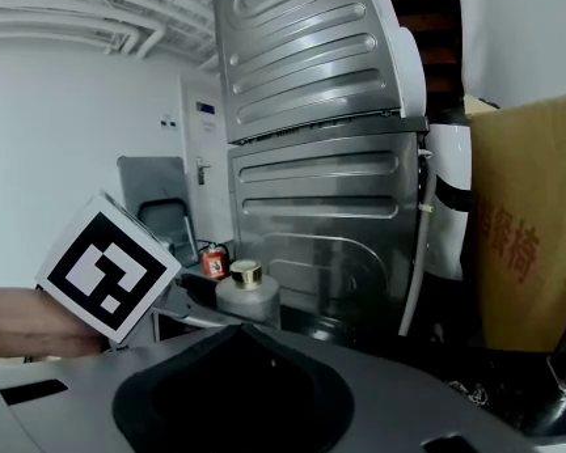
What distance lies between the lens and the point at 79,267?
68 mm

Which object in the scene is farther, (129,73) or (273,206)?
(129,73)

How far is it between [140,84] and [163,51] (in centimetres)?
53.9

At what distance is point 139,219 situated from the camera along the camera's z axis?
1310mm

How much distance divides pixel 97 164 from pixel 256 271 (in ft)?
5.825

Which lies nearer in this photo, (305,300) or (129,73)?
(305,300)

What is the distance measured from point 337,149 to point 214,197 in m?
2.060

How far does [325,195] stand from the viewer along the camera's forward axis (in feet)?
1.540

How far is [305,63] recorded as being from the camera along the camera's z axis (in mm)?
405

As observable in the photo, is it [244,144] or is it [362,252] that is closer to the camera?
[362,252]

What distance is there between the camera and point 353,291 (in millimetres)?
484

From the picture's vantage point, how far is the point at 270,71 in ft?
1.458

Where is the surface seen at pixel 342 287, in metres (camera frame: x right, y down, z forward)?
(0.153, 0.151, 0.495)

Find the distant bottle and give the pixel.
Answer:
[245,286]

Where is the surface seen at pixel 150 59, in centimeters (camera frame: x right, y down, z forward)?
(-122.4, -172.2, 134.7)

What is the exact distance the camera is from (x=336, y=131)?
423 millimetres

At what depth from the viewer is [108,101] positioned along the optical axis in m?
1.096

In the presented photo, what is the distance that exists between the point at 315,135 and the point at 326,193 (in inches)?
5.34
